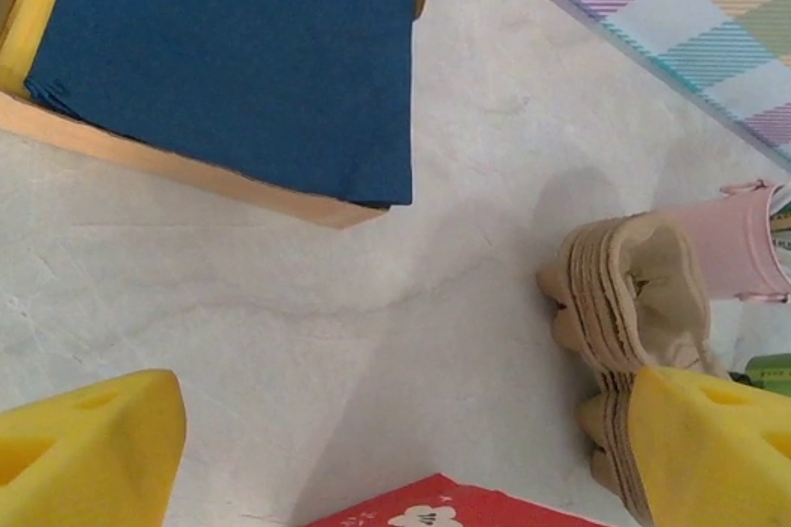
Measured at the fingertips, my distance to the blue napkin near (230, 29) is 286 millimeters.
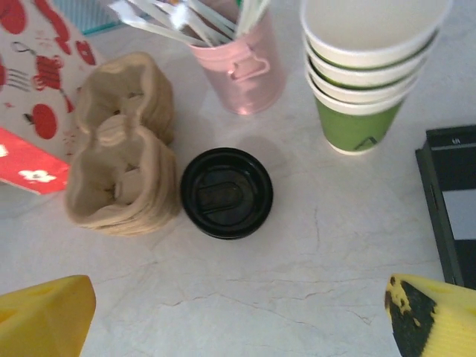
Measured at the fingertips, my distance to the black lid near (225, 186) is 210 millimeters.
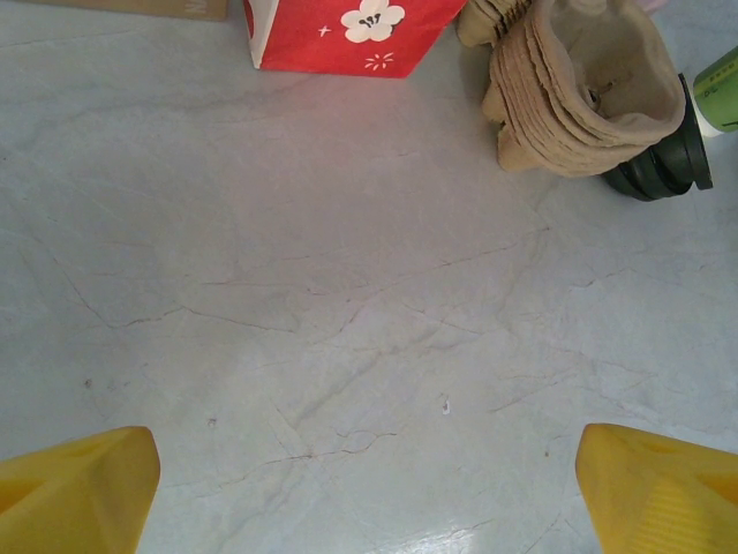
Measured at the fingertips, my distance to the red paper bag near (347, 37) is 250 millimeters.
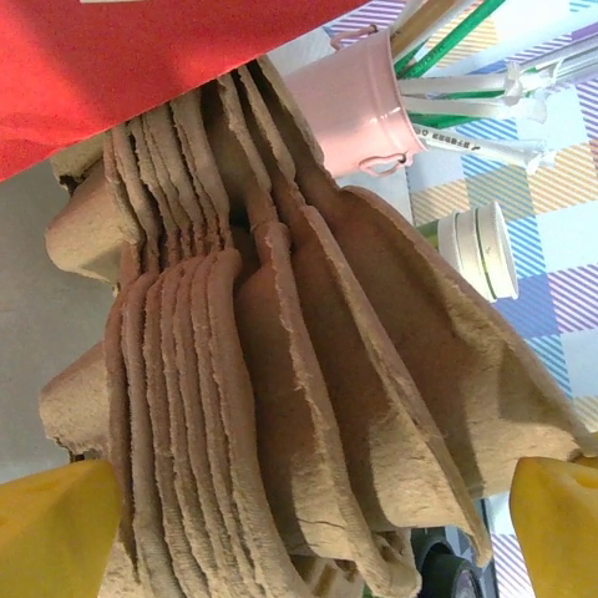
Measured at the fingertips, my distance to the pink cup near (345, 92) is 303 millimeters.
